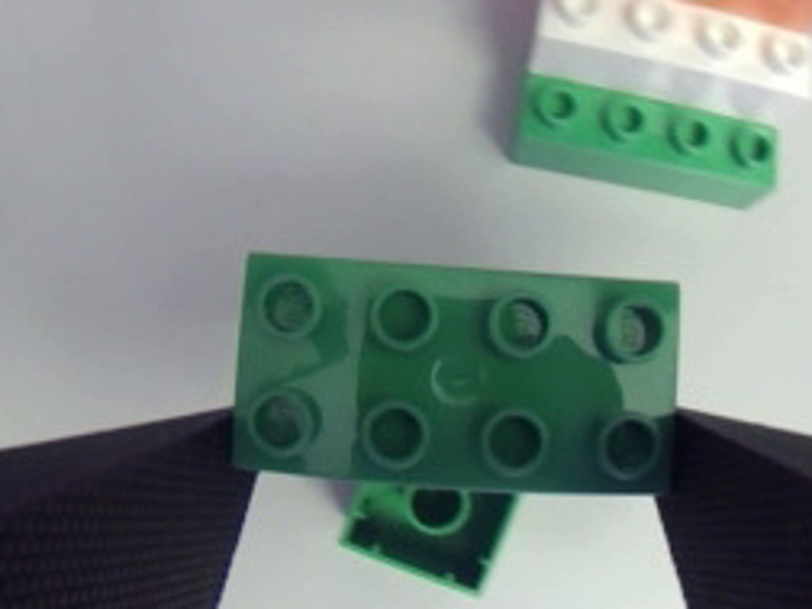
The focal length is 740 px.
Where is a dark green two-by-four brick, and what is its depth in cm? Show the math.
Position in the image: (465, 375)
Opposite edges: (241, 362), (675, 394)
Size in pixels = √((675 − 241)² + (394 − 362)²) = 435 px
Real size ≈ 6.8 cm
Distance = focal length × real size ÷ size in pixels = 740 × 6.8 ÷ 435 = 11.6 cm
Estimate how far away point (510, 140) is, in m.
0.18
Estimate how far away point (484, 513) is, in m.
0.15
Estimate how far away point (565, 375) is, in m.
0.11
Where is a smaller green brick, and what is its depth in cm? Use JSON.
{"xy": [433, 526], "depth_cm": 14.1}
